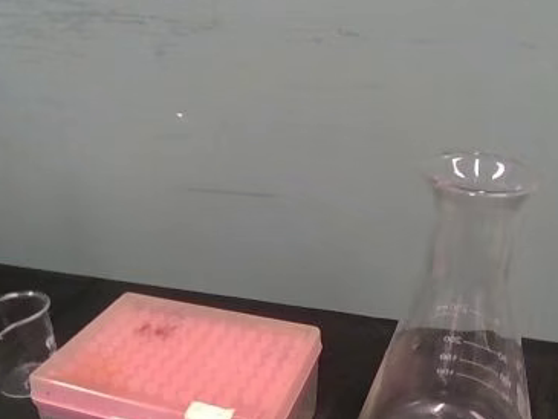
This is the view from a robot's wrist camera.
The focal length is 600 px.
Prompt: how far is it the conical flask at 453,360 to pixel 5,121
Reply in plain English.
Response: Looks like 682 mm.

